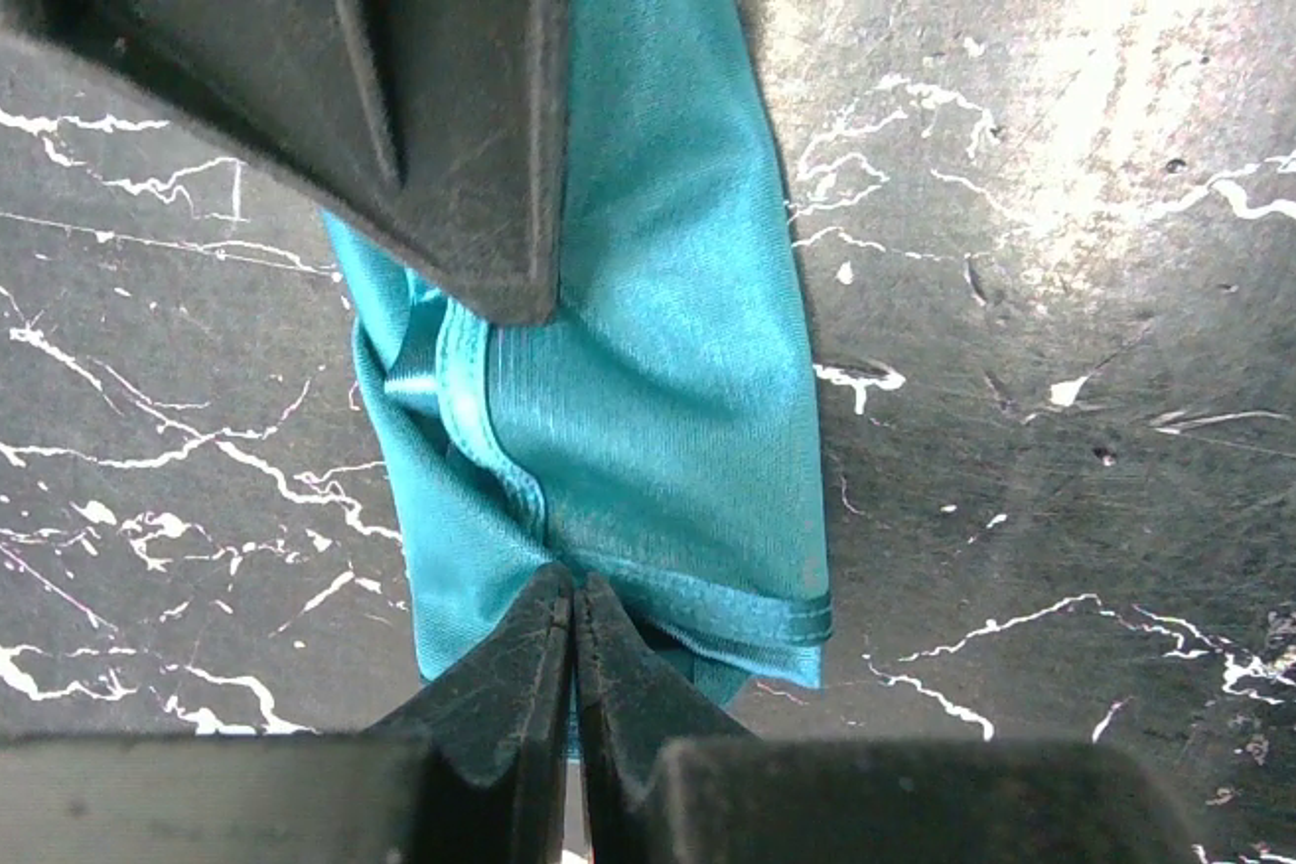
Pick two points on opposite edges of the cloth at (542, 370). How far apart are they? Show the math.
Real size: about 8.2 cm
Edge pixels: (364, 402), (803, 325)
Size in pixels = sqrt((803 - 364)^2 + (402 - 325)^2) = 446 px
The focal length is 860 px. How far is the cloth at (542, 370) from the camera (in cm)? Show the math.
Depth = focal length * real size / size in pixels = 860 * 8.2 / 446 = 15.8 cm
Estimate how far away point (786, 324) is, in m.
0.148
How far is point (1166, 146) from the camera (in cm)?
13.2
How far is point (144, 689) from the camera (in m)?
0.229
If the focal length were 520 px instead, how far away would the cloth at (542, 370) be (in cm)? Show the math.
Depth = focal length * real size / size in pixels = 520 * 8.2 / 446 = 9.6 cm
